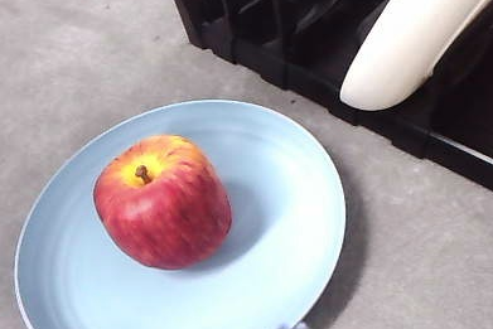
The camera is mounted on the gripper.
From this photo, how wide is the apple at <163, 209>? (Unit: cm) 6.7 centimeters
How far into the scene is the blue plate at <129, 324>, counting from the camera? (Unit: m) 0.331 meters
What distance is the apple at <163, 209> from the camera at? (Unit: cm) 29.3 centimeters
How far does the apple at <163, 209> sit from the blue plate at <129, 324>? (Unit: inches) 3.2 inches
